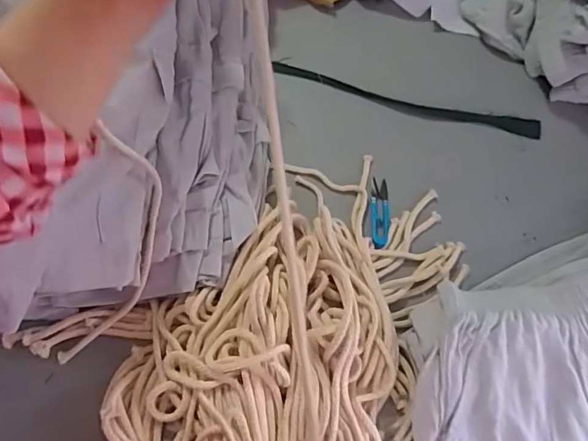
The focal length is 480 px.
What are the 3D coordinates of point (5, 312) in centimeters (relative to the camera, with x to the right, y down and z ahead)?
(-22.1, 7.0, 36.5)

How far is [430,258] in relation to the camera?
0.57 metres

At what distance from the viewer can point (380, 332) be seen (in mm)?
495

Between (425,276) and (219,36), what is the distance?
37.2 centimetres

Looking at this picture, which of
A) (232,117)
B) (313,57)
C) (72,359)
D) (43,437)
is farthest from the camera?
(313,57)

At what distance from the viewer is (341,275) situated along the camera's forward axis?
1.656 feet

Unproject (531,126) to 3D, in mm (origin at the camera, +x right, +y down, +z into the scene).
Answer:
(341, -135, 682)

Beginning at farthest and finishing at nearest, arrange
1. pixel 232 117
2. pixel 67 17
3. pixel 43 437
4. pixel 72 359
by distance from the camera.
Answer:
pixel 232 117 > pixel 72 359 > pixel 43 437 > pixel 67 17

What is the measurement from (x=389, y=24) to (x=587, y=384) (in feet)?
1.84

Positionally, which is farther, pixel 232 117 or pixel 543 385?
pixel 232 117

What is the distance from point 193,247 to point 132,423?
0.572 ft

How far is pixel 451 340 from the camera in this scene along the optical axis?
18.52 inches

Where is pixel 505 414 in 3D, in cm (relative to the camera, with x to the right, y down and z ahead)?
(20.4, 18.8, 46.5)

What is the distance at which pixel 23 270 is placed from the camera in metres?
0.36

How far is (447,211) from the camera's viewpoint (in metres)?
0.61

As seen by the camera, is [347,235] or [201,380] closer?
[201,380]

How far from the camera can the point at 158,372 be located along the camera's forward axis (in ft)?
1.56

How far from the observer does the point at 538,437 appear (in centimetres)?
46.5

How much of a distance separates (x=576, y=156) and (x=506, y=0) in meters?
0.27

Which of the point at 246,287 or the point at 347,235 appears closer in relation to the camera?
the point at 246,287

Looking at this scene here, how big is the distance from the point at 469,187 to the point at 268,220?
0.28m

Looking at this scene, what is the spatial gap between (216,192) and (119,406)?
9.03 inches

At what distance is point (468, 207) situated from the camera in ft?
2.01
